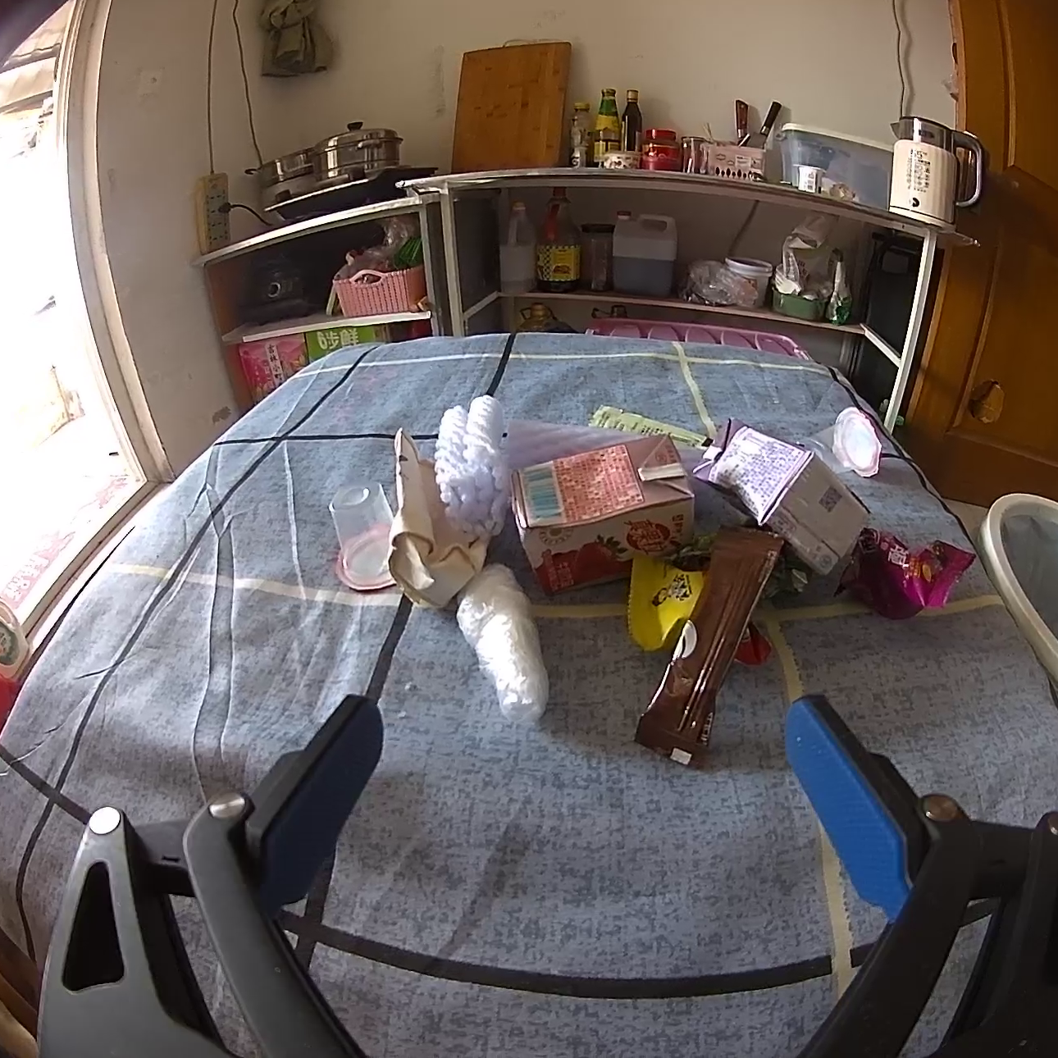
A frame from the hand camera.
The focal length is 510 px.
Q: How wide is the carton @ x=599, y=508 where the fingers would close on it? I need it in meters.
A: My estimate is 0.069 m.
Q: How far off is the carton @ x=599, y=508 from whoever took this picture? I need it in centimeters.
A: I'd say 19.6 cm.
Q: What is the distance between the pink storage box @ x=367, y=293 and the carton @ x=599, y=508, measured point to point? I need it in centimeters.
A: I get 103.4 cm.
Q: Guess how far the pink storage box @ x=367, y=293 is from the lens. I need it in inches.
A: Maybe 36.5 in.
